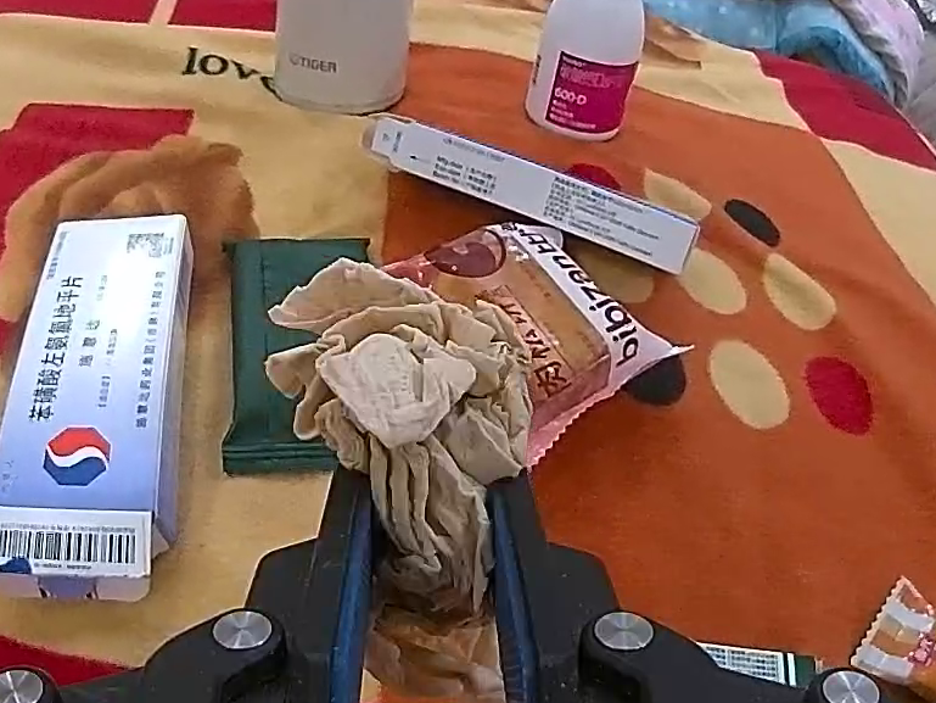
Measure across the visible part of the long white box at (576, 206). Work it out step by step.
Real size ≈ 12.5 cm
Edges: (372, 129), (690, 250)
Apparent size = √((690 − 372)² + (250 − 129)²) = 340 px
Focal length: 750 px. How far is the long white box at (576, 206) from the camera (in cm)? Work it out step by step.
Depth = focal length × real size / apparent size = 750 × 12.5 / 340 = 27.6 cm
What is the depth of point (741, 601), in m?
0.19
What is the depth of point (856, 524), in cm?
20.8
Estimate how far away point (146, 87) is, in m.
0.34
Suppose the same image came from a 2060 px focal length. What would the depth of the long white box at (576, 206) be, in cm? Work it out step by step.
Depth = focal length × real size / apparent size = 2060 × 12.5 / 340 = 75.7 cm
